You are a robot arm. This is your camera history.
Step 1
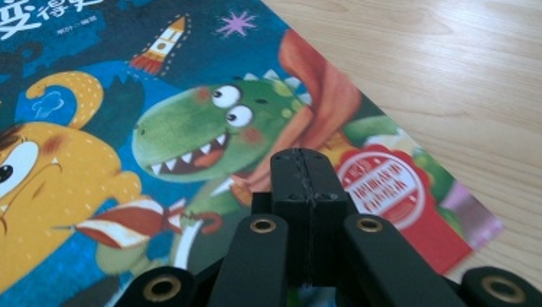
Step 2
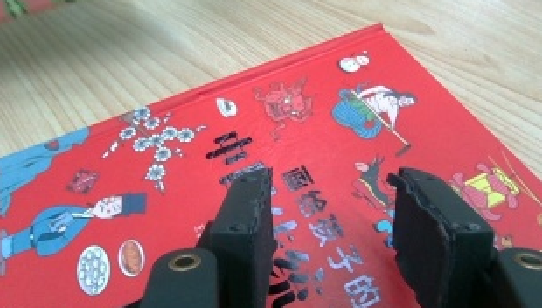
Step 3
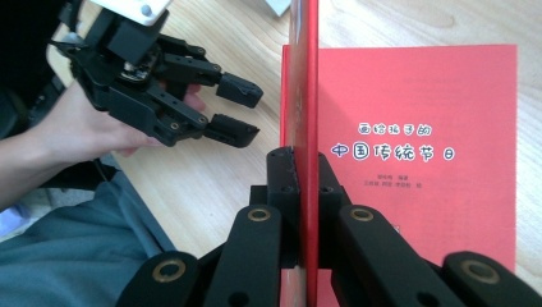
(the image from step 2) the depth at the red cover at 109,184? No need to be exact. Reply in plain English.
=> Close to 6 in.
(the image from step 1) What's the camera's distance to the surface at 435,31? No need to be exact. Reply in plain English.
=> Approximately 8 in.
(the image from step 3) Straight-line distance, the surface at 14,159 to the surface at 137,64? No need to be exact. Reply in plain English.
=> My estimate is 6 in.
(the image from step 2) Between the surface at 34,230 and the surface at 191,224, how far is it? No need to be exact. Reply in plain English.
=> About 2 in, straight-line.
